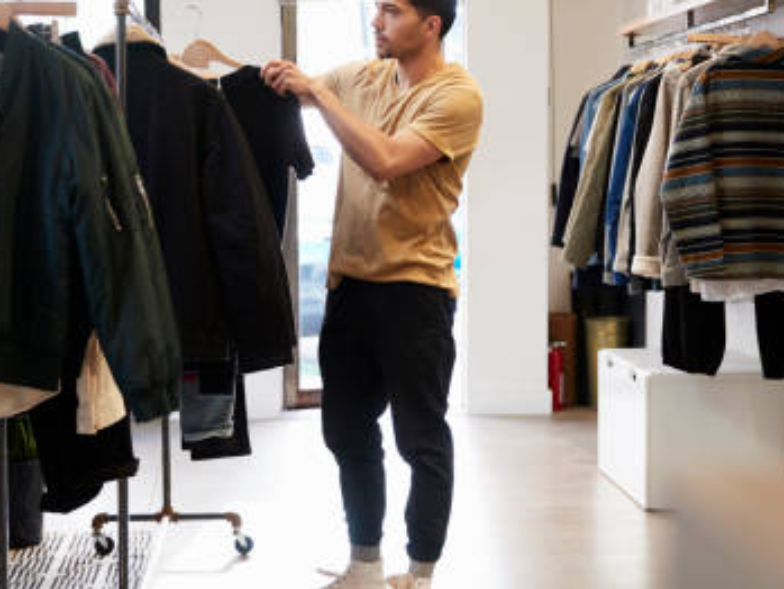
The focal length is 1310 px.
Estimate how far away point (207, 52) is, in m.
3.454
